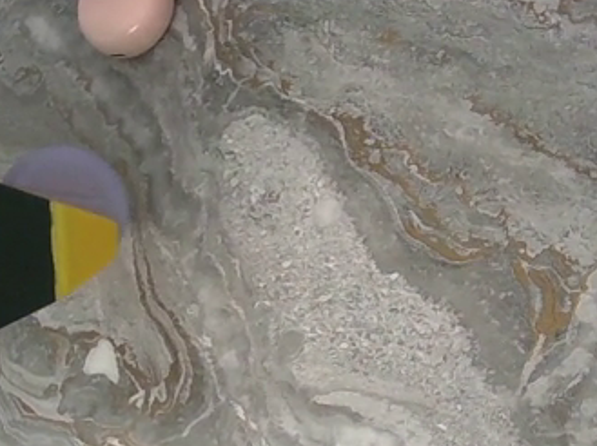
1. The marble table at column 576, row 118 vs the pink earbud at column 126, row 2, which is nearer the lens?
The marble table.
2. The spot at column 60, row 211 vs the small white fleck at column 100, row 359, which is nearer the lens?
The spot at column 60, row 211.
3. The spot at column 332, row 238 vs the spot at column 577, row 133, which is nearer the lens?
The spot at column 577, row 133.
4. The spot at column 15, row 4 vs the spot at column 421, row 263, which is nearer the lens?
The spot at column 421, row 263.
